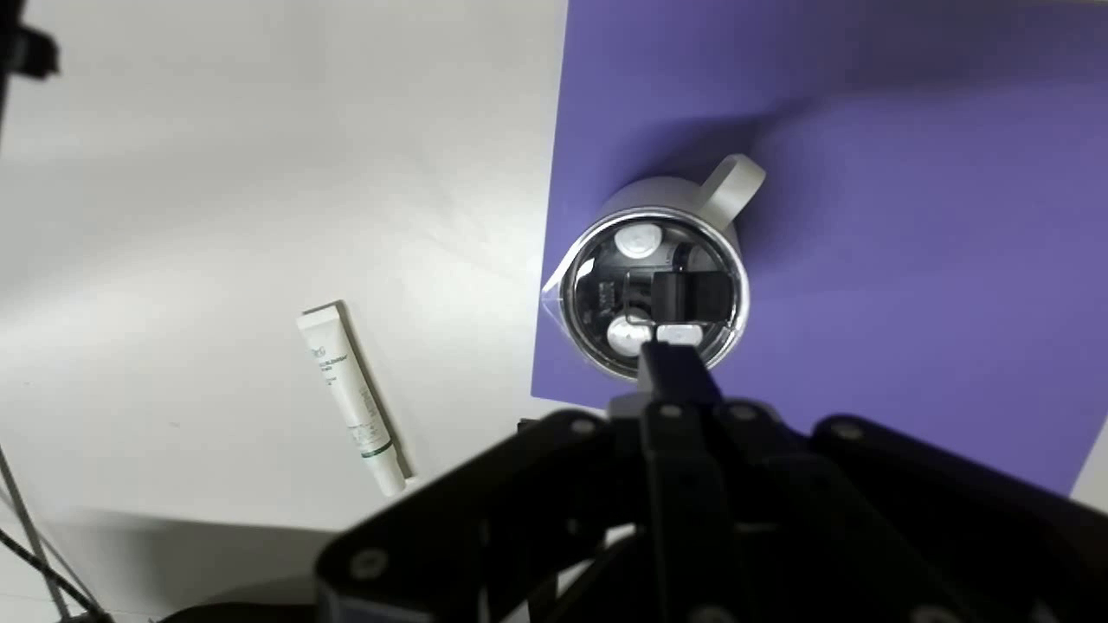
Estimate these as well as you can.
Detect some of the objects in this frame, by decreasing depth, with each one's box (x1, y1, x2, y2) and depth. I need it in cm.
- white tube: [297, 305, 405, 497], 43.3 cm
- purple paper sheet: [532, 0, 1108, 493], 34.7 cm
- white mug: [544, 154, 765, 379], 27.8 cm

